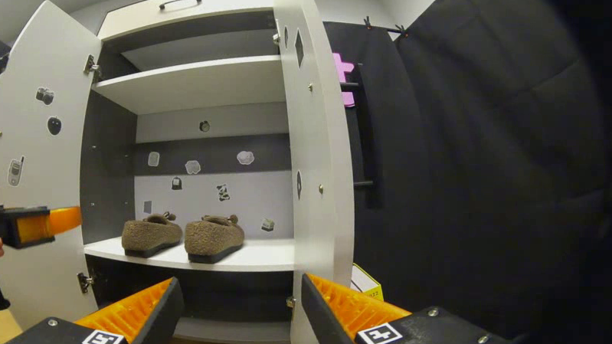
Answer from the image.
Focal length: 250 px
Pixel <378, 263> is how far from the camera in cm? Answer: roughly 85.1 centimetres
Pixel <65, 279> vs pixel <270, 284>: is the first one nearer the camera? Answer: yes
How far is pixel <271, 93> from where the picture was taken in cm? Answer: roughly 69.4 centimetres
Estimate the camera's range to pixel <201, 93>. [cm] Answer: roughly 61.5 centimetres
